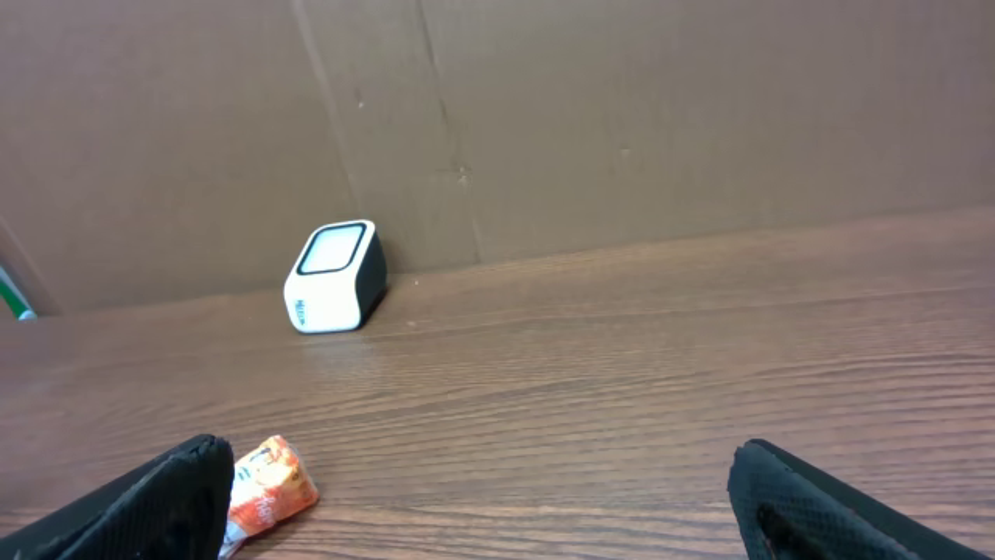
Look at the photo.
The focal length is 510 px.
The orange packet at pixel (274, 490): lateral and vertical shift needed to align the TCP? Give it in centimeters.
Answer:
13.8 cm left; 18.0 cm down
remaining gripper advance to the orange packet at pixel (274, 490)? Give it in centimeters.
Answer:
about 15.7 cm
